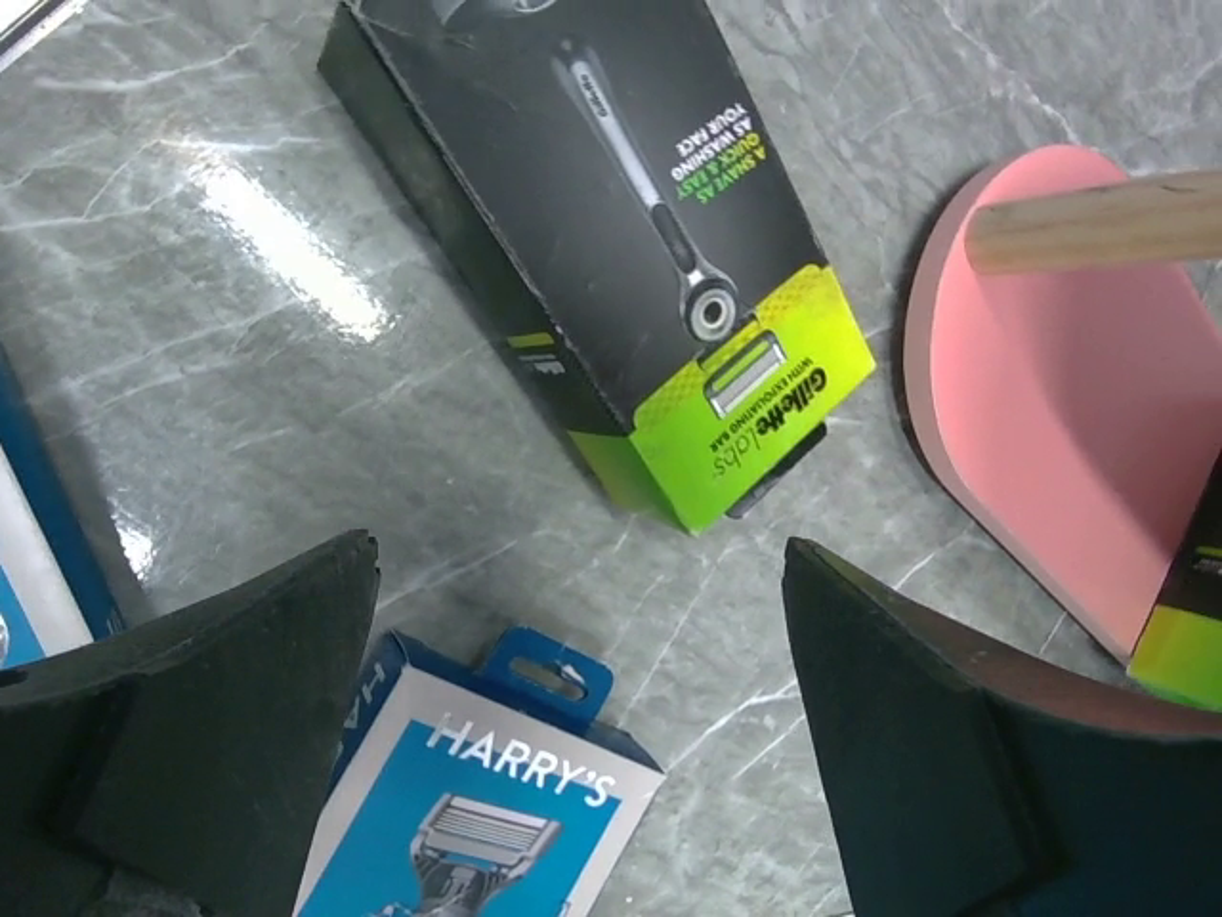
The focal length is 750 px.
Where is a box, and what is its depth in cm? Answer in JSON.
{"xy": [579, 144], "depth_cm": 21.2}
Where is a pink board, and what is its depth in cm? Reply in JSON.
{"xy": [1066, 390], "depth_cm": 37.1}
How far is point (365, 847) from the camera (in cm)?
23.4
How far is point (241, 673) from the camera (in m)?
0.094
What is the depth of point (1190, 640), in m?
0.412
